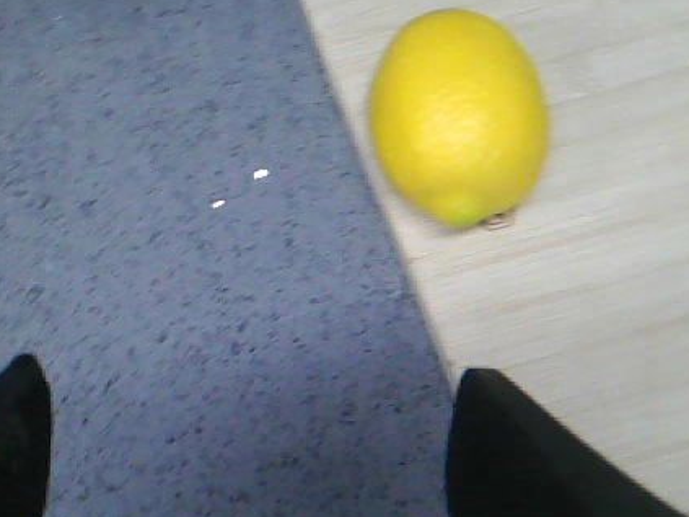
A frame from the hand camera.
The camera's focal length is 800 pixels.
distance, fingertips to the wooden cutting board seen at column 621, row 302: 233 mm
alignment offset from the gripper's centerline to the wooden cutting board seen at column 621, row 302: 140 mm right / 74 mm down
